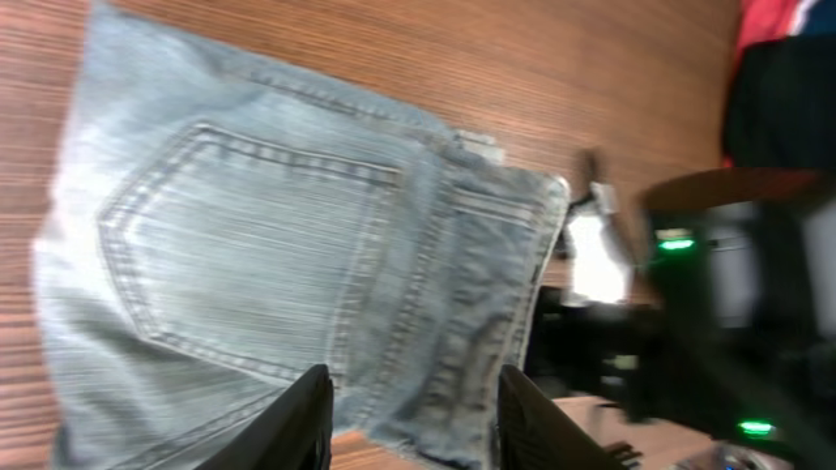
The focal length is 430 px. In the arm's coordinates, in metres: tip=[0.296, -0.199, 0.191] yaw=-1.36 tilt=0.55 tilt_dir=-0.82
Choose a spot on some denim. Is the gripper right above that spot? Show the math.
Denim: pixel (285, 234)
Spot straight below the gripper: (273, 238)
Error right in the picture ≈ 0.007 m
Error up in the picture ≈ 0.001 m
Picture right, in the arm's axes = (cos(yaw), sin(yaw)) = (cos(-1.36), sin(-1.36)) = (0.209, -0.978)
Picture up, in the arm's axes = (-sin(yaw), cos(yaw)) = (0.978, 0.209)
Move = error right * picture right + error up * picture up = 0.007 * (0.209, -0.978) + 0.001 * (0.978, 0.209) = (0.002, -0.007) m
Target = tip + move = (0.296, -0.199) + (0.002, -0.007) = (0.298, -0.206) m
Length of the move = sqrt(0.002^2 + (-0.007)^2) = 0.007 m
Lined up (within 0.02 m)? 0.007 < 0.02, so yes
